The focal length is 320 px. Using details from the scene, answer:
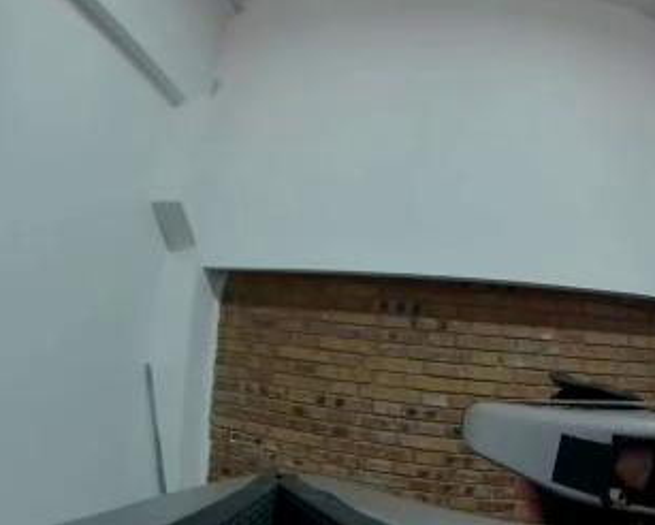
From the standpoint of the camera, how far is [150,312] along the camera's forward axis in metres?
1.14

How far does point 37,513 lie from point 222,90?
1.88 m

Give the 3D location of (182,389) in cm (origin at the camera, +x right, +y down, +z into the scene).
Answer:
(-56.7, 49.5, 111.3)

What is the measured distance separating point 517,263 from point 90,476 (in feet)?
5.55

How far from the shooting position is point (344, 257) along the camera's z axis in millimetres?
1218

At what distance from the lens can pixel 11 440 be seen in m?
0.51

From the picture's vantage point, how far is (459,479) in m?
1.07

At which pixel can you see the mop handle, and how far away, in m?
(156, 427), 1.064 m

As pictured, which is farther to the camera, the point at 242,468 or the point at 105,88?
the point at 242,468

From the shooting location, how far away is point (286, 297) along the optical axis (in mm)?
1360

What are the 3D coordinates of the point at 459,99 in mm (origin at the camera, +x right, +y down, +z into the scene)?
(566, -696, 1319)

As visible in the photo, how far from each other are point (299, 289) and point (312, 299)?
73 millimetres

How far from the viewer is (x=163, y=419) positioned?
1086 mm

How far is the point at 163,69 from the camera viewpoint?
1092 millimetres

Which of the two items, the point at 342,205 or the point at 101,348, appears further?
the point at 342,205

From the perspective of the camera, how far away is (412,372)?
3.968 ft

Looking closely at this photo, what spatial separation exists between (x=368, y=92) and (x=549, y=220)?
89.0 centimetres

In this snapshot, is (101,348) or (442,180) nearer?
(101,348)
